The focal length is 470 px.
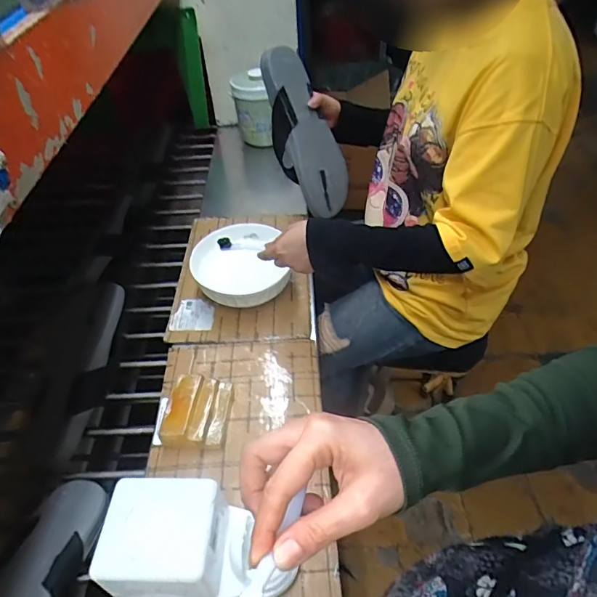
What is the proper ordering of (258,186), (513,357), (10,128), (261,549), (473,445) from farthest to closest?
(513,357) → (258,186) → (10,128) → (473,445) → (261,549)

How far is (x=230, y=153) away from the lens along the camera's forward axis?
1349 mm

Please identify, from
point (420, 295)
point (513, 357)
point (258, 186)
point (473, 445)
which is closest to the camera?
point (473, 445)

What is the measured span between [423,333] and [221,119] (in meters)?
0.891

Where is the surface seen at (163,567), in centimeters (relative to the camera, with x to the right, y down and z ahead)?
(-12.6, 25.2, 43.6)

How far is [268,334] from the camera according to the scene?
2.523ft

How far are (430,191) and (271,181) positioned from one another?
579 millimetres

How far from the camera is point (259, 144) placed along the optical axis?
1.238 metres

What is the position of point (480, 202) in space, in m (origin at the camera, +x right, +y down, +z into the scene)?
(0.242, -0.128, 0.618)

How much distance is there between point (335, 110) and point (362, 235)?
361mm

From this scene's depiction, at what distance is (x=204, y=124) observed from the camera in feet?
4.536

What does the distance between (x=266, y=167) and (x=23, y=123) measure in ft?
2.816

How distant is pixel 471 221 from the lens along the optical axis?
627 mm

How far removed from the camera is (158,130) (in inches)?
53.18

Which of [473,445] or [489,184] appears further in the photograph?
[489,184]

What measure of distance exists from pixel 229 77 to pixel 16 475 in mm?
1126

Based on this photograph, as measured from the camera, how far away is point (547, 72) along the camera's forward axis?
622 mm

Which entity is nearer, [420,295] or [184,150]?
[420,295]

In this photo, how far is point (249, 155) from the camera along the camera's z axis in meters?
1.284

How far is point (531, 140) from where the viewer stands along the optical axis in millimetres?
591

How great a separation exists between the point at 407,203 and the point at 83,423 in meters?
0.622

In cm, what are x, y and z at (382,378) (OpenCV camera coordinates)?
(23.9, 22.7, 133.0)
